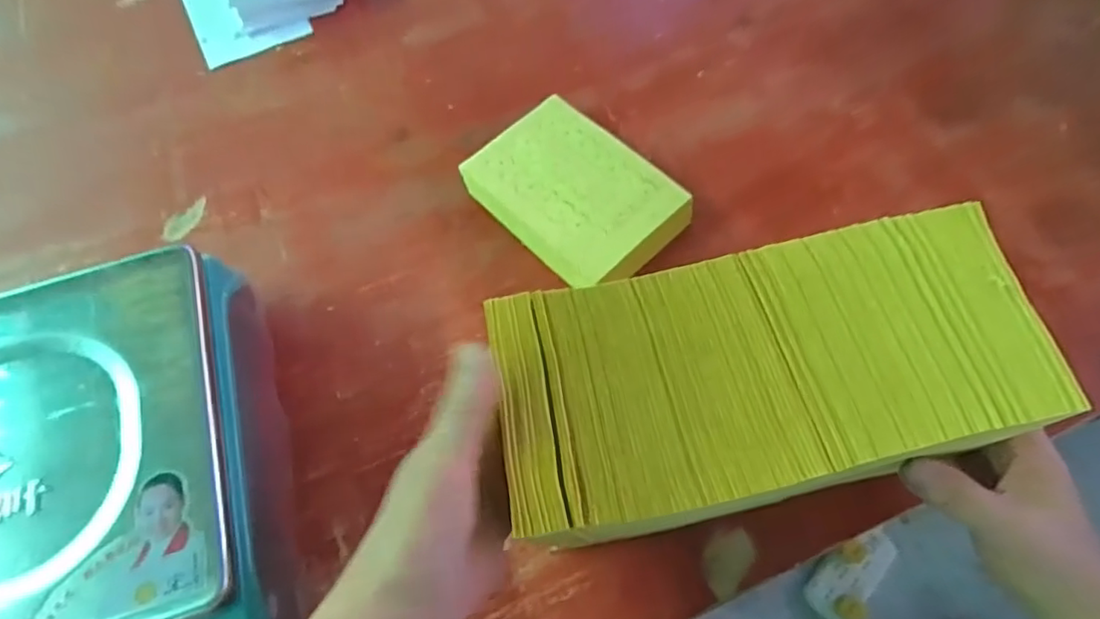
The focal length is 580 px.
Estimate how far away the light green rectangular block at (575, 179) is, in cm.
49.4
